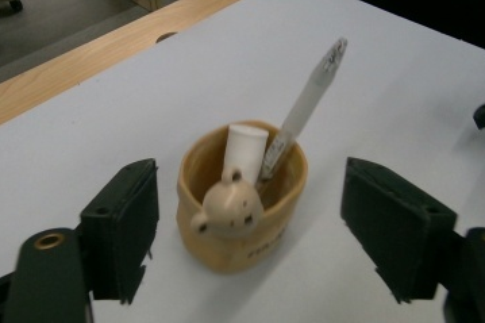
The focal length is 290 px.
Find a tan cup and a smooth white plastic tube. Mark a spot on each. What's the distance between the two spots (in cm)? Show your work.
Tan cup: pixel (227, 254), depth ≈ 17.8 cm
Smooth white plastic tube: pixel (247, 137), depth ≈ 17.4 cm
Gap across the image ≈ 7.2 cm
Depth gap = 17.8 - 17.4 = 0.4 cm
Straight-line distance = √(gap across the image² + depth gap²) = √(7.2² + 0.4²) = 7.2 cm
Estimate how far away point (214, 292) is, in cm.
20.5
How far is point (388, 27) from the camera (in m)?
0.40
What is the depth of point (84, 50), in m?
0.40
